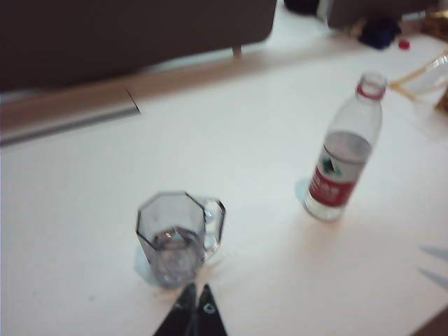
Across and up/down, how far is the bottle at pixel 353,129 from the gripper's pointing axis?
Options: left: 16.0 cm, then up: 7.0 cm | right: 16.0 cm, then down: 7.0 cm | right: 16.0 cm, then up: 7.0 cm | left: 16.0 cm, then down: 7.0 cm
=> right: 16.0 cm, then down: 7.0 cm
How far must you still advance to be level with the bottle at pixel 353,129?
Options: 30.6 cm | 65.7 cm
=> 30.6 cm
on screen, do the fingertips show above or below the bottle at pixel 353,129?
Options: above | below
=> below
